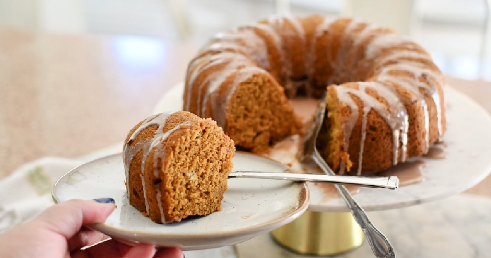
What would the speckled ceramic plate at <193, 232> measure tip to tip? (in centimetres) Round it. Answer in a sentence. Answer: The object referred to as the speckled ceramic plate at <193, 232> is roughly 17 centimeters long.
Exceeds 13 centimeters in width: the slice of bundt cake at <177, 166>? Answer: No.
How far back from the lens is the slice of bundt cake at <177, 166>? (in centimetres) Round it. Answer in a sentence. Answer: Along the camera's viewing axis, the slice of bundt cake at <177, 166> is 58 centimeters out.
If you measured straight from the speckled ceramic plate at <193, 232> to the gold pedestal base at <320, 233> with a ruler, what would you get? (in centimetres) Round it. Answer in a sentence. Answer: The segment joining the speckled ceramic plate at <193, 232> and the gold pedestal base at <320, 233> has a length of 19 centimeters.
